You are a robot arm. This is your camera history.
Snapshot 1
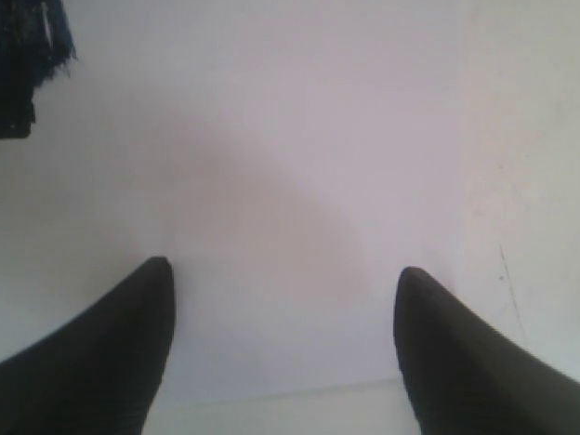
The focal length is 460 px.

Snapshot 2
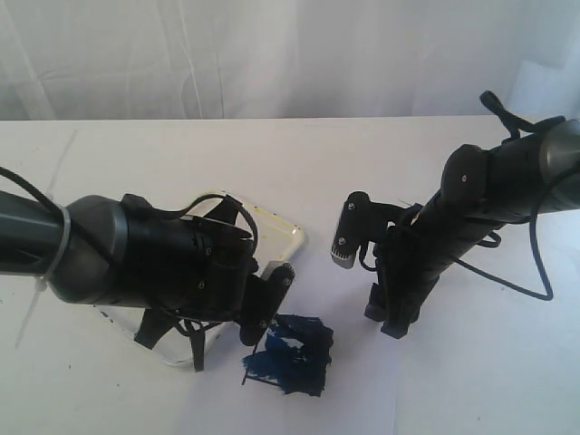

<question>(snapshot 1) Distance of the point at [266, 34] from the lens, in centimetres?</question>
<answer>13.4</answer>
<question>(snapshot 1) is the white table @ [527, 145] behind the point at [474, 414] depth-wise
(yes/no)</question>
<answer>yes</answer>
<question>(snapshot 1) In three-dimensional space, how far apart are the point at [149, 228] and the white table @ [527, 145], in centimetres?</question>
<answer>12.5</answer>
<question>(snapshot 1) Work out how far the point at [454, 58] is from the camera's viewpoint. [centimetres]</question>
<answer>14.6</answer>
